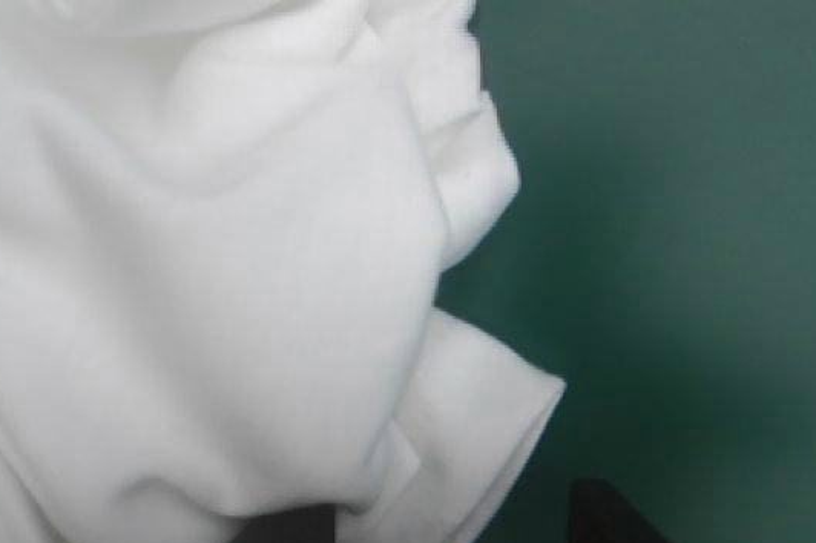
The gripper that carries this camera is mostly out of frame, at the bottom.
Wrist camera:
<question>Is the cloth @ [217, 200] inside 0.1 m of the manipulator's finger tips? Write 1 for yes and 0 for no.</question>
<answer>1</answer>
